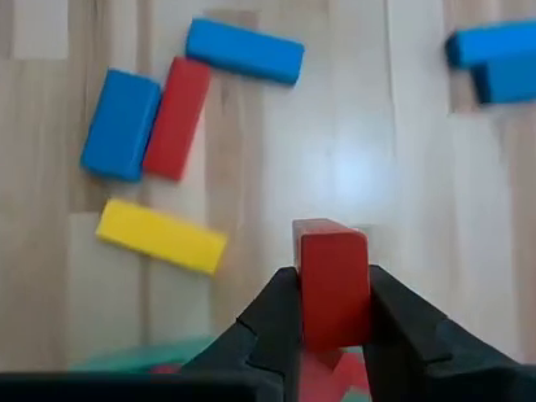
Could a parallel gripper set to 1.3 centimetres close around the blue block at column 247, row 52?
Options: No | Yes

No

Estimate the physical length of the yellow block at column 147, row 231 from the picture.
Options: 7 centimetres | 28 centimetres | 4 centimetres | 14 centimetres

7 centimetres

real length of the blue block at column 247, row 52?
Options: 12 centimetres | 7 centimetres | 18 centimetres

7 centimetres

